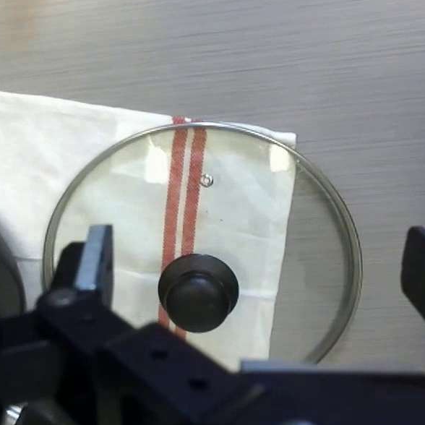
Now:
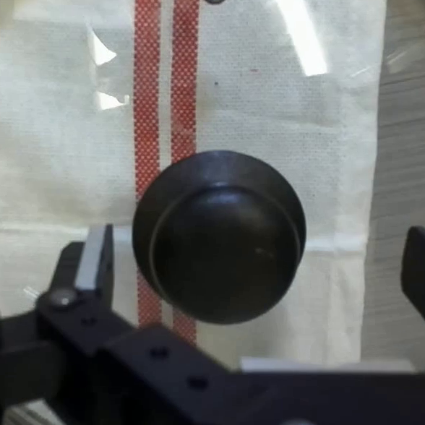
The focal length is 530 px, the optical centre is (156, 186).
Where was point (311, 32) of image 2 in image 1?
[255, 193]
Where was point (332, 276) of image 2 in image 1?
[258, 309]
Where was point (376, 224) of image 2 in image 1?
[282, 286]
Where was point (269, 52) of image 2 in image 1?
[233, 200]
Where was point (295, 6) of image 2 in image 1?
[248, 181]
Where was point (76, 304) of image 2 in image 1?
on the gripper
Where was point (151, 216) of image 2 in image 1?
[167, 283]
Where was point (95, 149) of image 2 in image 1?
[144, 236]
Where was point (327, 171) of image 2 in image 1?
[259, 258]
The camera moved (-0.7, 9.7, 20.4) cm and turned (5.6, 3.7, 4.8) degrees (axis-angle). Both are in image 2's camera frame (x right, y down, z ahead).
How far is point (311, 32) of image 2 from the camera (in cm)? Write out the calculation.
Match in image 1: (255, 193)
Lens distortion: small
Without the rotation = (255, 193) rotated by (-5.6, -3.7, -4.8) degrees = (223, 238)
Parallax in y = 238 − 32 = 206 px
Pixels from centre = 238 − 186 = 52 px
Depth = (focal length × move down − pixels from centre × move ahead) ÷ parallax = (530 × 9.7 − 52 × 20.4) ÷ 206 = (5141 − 1060.8) ÷ 206 = 4080.2 ÷ 206 = 19.8 cm
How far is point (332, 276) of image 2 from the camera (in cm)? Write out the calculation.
Match in image 1: (258, 309)
Lens distortion: small
Without the rotation = (258, 309) rotated by (-5.6, -3.7, -4.8) degrees = (237, 355)
Parallax in x = 237 − 332 = -95 px
Pixels from centre = 237 − 156 = 81 px
Depth = (focal length × move right − pixels from centre × move ahead) ÷ parallax = (530 × (-0.7) − 81 × 20.4) ÷ (-95) = (-371 − 1652.4) ÷ (-95) = -2023.4 ÷ (-95) = 21.3 cm
